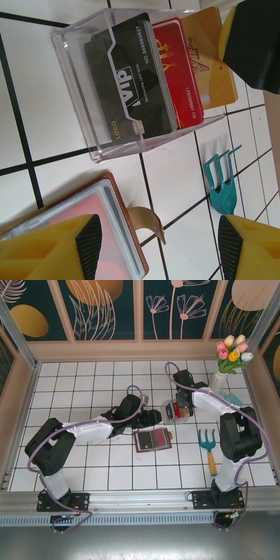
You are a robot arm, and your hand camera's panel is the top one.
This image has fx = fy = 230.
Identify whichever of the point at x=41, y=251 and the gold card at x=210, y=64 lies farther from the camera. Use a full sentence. Of the point at x=41, y=251 and the gold card at x=210, y=64, the one sitting further away is the gold card at x=210, y=64.
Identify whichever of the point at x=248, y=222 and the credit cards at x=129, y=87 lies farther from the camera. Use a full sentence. Of the point at x=248, y=222 and the credit cards at x=129, y=87, the one sitting further away is the credit cards at x=129, y=87.
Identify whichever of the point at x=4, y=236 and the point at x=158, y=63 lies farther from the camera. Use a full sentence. Of the point at x=4, y=236 and the point at x=158, y=63, the one sitting further away is the point at x=158, y=63.
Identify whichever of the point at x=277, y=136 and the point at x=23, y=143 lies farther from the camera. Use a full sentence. Of the point at x=277, y=136 and the point at x=23, y=143, the one sitting further away is the point at x=277, y=136.
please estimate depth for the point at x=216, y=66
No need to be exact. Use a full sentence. The point at x=216, y=66 sits 20 centimeters from the camera.
